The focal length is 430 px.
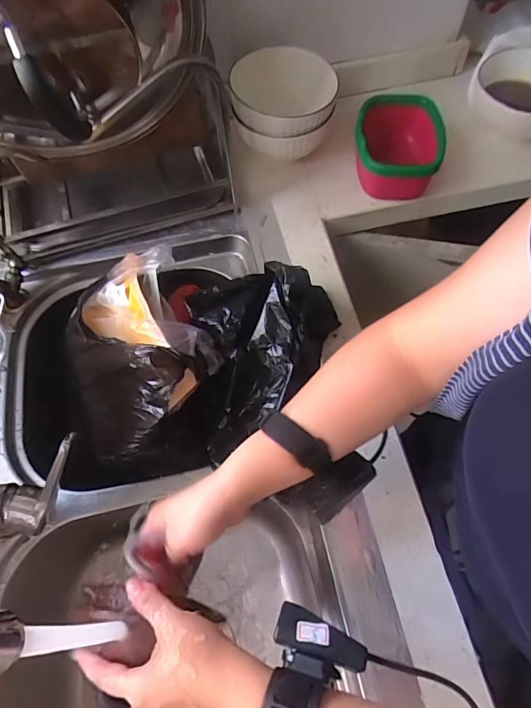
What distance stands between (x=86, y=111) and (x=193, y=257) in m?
0.230

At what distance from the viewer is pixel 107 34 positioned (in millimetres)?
455

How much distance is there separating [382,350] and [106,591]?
30.8 centimetres

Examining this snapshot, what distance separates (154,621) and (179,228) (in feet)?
1.644

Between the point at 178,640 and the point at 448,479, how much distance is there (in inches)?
11.12

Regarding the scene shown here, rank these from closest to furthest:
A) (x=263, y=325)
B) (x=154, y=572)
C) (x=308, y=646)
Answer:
(x=308, y=646), (x=154, y=572), (x=263, y=325)

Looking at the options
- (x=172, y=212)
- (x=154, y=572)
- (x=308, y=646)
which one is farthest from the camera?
(x=172, y=212)

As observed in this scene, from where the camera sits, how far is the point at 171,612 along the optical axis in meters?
0.326

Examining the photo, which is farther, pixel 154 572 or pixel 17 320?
pixel 17 320

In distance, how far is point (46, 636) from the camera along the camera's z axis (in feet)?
0.833

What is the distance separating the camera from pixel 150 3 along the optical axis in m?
0.481

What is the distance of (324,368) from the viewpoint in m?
0.385

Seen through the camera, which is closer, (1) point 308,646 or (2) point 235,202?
(1) point 308,646

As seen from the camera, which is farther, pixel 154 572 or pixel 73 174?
pixel 73 174

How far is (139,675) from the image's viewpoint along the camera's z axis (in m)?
0.317

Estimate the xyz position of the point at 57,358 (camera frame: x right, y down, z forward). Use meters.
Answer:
(-0.347, 0.008, 0.720)

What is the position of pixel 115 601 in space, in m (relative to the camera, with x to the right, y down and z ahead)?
(-0.122, 0.201, 0.351)

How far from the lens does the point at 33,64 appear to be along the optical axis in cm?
37.3

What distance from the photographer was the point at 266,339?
1.562ft

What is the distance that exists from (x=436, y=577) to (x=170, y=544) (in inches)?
10.86

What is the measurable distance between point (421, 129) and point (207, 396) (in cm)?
52.3

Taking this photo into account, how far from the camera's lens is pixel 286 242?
2.066ft

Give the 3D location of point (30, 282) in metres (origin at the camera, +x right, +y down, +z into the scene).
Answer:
(-0.336, -0.103, 0.619)
